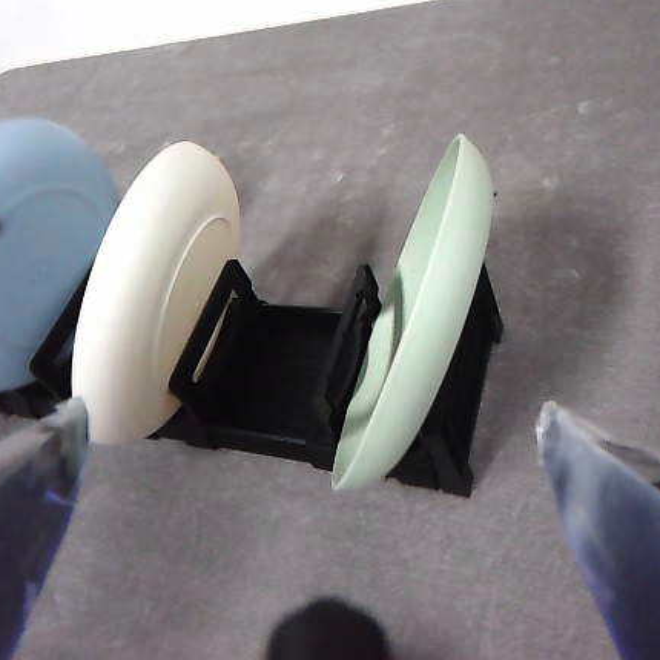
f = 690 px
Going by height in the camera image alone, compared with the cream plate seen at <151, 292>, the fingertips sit lower.
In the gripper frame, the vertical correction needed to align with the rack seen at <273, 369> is 16.3 centimetres down.
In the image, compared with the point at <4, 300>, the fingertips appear lower.
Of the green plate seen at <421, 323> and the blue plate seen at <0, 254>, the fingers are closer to the green plate.
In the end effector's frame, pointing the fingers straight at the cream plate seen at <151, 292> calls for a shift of 8.4 centimetres to the left and 5.6 centimetres down.
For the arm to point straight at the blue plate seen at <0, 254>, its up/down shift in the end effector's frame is 6.3 centimetres down.
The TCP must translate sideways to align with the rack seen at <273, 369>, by 3.1 centimetres to the left.
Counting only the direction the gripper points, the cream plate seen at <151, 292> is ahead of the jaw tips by 21.2 centimetres.
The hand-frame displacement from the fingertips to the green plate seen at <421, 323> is 4.1 centimetres to the right, 3.8 centimetres down and 13.2 centimetres forward.
